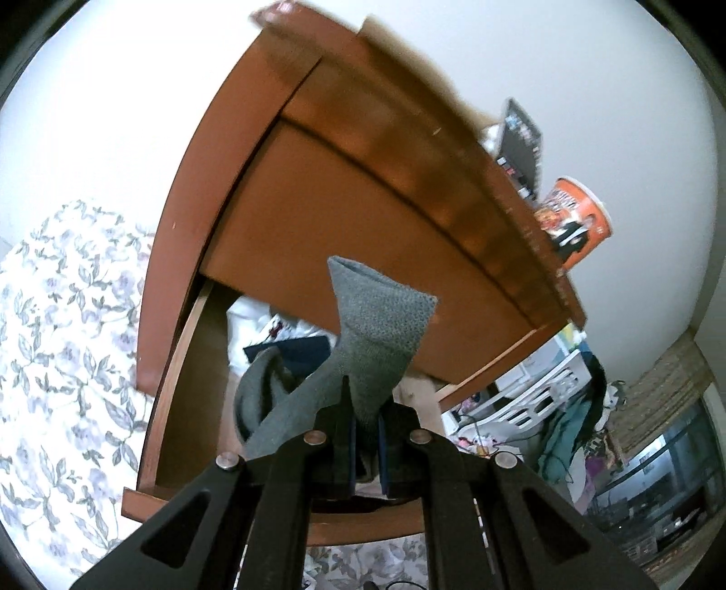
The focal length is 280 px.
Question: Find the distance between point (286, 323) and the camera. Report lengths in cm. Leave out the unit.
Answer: 30.7

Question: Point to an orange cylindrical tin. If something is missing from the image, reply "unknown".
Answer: (574, 223)

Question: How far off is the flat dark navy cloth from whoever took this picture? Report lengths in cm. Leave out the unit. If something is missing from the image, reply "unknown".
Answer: 30.6

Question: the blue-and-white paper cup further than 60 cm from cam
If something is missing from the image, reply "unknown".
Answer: unknown

